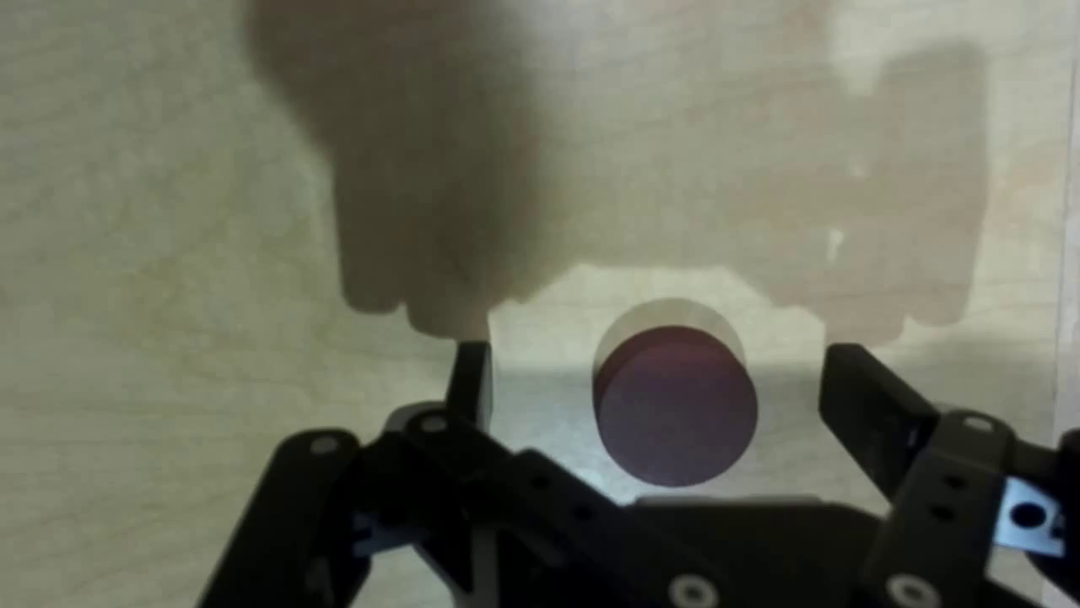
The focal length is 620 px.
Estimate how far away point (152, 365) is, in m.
0.161
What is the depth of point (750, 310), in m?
0.157
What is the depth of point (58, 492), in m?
0.171
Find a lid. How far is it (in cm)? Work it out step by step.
Position in the image: (677, 413)
Opposite edges: (618, 351), (731, 465)
Size in pixels = √((731 - 618)² + (465 - 351)²) = 161 px
Physical size ≈ 3.8 cm
Distance = focal length × physical size / size in pixels = 620 × 3.8 / 161 = 14.6 cm
